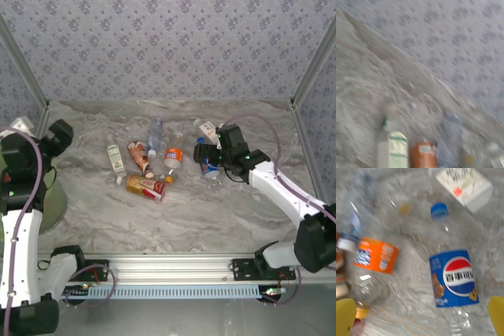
the bottles at (x=391, y=154) forward distance from tips along the approach axis - 6.9 in
fingertip centering move for the bottles at (x=391, y=154) - left: 1.9 in, down: 9.4 in
